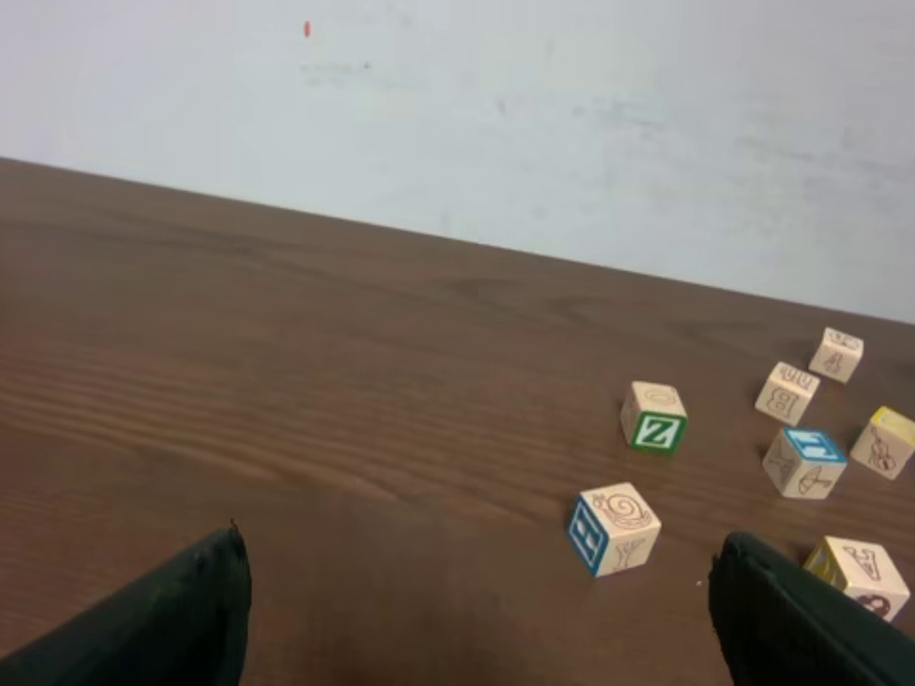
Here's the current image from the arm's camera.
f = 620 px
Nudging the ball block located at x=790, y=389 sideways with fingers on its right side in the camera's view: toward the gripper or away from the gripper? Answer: toward the gripper
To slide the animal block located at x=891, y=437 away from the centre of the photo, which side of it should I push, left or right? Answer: left
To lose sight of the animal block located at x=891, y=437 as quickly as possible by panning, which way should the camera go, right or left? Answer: left
